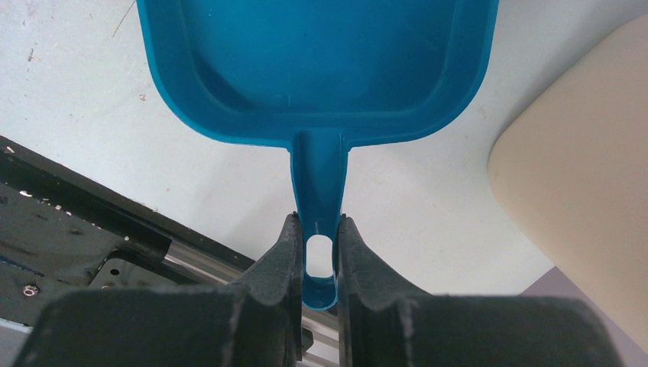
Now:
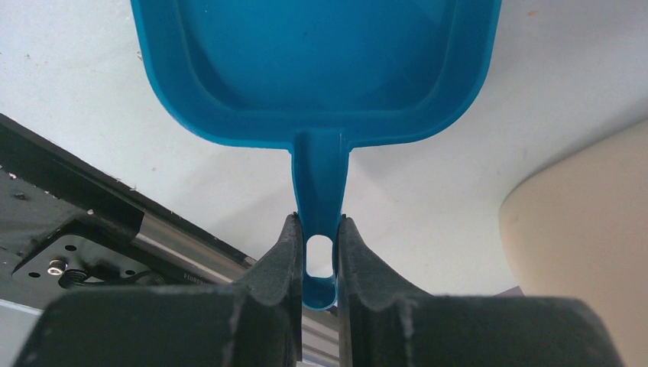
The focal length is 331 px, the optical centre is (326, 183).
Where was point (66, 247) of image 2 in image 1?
[111, 271]
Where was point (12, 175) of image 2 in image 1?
[68, 213]
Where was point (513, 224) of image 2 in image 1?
[500, 180]
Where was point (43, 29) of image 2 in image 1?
[79, 93]
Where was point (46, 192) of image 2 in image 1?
[93, 224]
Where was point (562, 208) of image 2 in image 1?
[532, 148]
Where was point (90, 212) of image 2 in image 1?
[126, 238]
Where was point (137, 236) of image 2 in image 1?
[166, 257]
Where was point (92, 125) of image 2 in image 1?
[118, 160]
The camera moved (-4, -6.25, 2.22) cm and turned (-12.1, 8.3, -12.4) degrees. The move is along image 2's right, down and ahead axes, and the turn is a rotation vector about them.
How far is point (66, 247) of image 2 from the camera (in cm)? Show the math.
Same point in image 1: (111, 271)
Lens distortion: small
Without the rotation = (111, 271) rotated by (12.1, -8.3, 12.4) degrees = (33, 148)
Parallax in y = 148 - 247 = -99 px
Pixels from centre = 148 - 183 = -35 px
Depth = (focal length * move down - pixels from centre * move ahead) / parallax = (331 * (-6.25) - (-35) * 2.22) / (-99) = (-2068.75 - (-77.7)) / (-99) = -1991.05 / (-99) = 20.1 cm
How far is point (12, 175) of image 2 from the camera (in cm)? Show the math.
Same point in image 1: (68, 213)
Lens distortion: small
Without the rotation = (68, 213) rotated by (12.1, -8.3, 12.4) degrees = (-19, 71)
Parallax in y = 71 - 175 = -104 px
Pixels from centre = 71 - 183 = -112 px
Depth = (focal length * move down - pixels from centre * move ahead) / parallax = (331 * (-6.25) - (-112) * 2.22) / (-104) = (-2068.75 - (-248.64)) / (-104) = -1820.11 / (-104) = 17.5 cm
